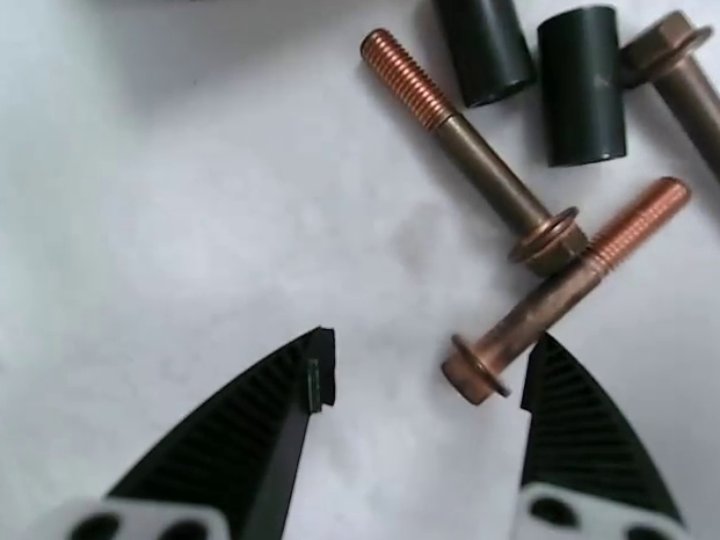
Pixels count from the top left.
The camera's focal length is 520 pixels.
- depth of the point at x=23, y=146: 0.15 m.
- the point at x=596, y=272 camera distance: 0.13 m.
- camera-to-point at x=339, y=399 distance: 0.15 m.
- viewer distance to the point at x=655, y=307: 0.14 m.
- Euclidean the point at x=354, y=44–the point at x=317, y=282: 0.06 m.
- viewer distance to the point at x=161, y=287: 0.15 m.
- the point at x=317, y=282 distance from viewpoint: 0.15 m.
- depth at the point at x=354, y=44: 0.14 m.
